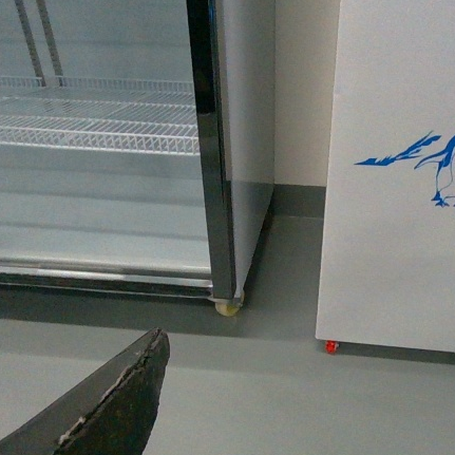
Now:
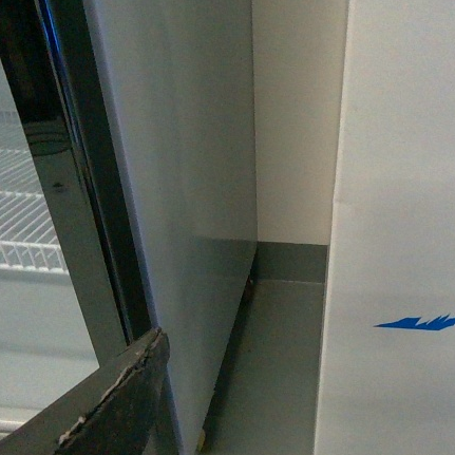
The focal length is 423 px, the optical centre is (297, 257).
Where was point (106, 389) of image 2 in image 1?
on the gripper
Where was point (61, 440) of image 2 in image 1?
on the gripper
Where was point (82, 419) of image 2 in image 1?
on the gripper
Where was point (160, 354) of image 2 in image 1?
on the gripper
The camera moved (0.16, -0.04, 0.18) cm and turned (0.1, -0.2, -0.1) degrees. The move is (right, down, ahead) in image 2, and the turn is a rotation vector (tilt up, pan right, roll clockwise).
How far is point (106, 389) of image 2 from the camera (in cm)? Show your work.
Match in image 1: it moves with the camera, so can't triangulate
Depth ≈ 7.5 cm
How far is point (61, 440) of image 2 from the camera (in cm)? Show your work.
Match in image 1: it moves with the camera, so can't triangulate
Depth ≈ 6.4 cm
